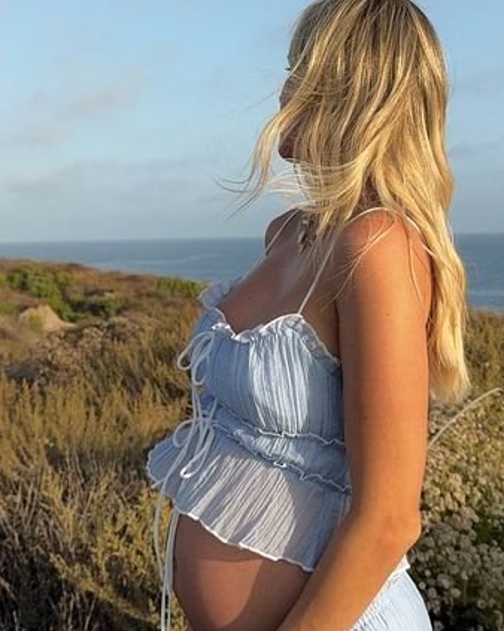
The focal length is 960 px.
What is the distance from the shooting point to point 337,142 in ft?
4.72

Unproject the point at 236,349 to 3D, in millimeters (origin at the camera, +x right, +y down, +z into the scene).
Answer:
(-23, 51, 1476)

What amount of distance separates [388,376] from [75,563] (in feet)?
8.13

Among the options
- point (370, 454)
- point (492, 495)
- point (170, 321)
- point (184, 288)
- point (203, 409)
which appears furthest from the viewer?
point (184, 288)

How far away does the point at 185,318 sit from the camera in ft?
27.5

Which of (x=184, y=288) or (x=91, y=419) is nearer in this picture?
(x=91, y=419)

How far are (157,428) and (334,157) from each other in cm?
405

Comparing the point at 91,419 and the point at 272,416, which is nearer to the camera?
the point at 272,416

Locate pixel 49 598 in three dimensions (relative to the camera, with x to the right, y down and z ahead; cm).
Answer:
(-72, 101, 356)

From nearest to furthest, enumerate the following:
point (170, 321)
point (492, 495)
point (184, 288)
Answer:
1. point (492, 495)
2. point (170, 321)
3. point (184, 288)

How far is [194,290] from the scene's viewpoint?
20506 mm

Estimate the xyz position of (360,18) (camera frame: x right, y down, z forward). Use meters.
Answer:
(0.17, -0.46, 1.46)

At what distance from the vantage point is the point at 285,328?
4.66 feet

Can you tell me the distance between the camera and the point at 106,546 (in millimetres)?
3511

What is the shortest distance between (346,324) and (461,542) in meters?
3.12

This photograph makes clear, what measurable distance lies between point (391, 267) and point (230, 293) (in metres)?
0.40

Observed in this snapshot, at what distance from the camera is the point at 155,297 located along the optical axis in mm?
20333

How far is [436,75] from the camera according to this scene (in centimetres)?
150

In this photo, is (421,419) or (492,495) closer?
(421,419)

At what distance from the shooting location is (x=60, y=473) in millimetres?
4235

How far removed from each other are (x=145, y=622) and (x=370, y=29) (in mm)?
2568

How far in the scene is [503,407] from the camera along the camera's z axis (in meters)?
6.04

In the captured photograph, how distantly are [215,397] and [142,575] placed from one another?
210 cm
